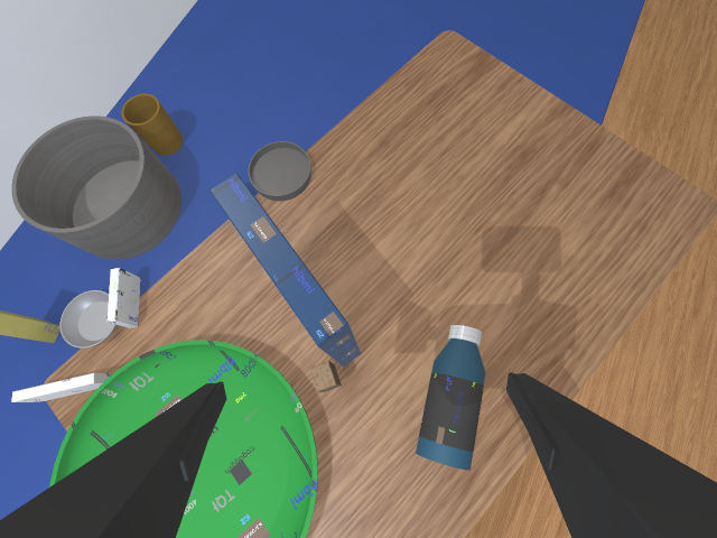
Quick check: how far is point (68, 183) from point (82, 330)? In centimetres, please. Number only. 18
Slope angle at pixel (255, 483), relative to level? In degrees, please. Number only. 0
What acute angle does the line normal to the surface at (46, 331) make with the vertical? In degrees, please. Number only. 90
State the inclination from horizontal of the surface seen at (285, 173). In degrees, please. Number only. 0
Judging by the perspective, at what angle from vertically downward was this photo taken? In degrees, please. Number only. 18
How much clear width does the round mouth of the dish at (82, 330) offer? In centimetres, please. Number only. 6
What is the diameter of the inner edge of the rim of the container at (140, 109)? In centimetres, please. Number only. 4
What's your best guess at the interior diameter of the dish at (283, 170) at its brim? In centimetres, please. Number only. 7
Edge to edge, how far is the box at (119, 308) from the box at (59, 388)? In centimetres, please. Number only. 5
